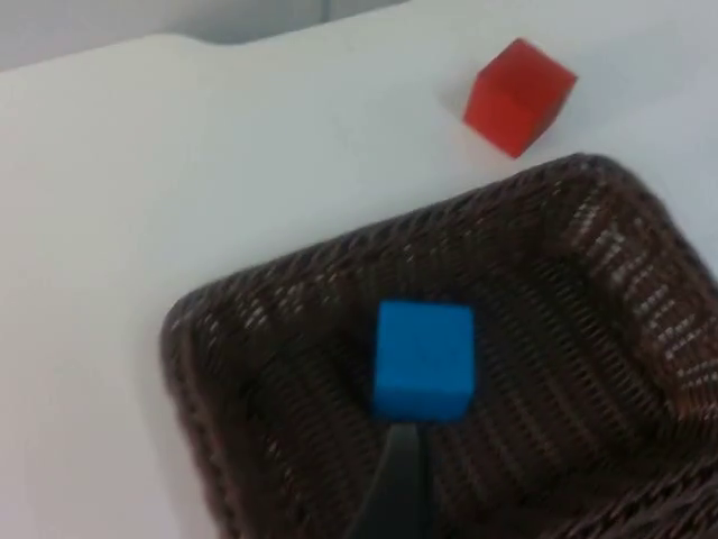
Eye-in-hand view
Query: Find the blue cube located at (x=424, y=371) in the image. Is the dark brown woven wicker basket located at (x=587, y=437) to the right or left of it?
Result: right
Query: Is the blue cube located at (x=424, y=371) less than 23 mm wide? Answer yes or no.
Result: no
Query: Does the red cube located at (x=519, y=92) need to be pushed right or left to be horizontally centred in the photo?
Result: left
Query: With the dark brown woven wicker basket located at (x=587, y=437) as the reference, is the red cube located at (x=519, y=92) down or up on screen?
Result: up
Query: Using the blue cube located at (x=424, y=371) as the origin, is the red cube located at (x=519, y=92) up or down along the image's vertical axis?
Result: up
